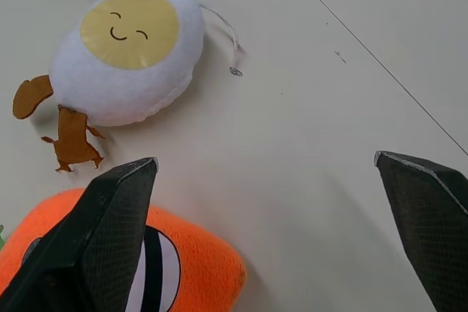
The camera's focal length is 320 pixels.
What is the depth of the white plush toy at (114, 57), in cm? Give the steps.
Actual span ≈ 6.6 cm
Opposite edges: (87, 14), (150, 114)
Span in pixels = √((150 - 87)² + (114 - 14)²) = 118 px
Depth = focal length × actual span / span in pixels = 320 × 6.6 / 118 = 17.9 cm
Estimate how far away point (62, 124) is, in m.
0.166
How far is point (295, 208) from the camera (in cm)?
18.4
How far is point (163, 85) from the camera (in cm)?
17.7
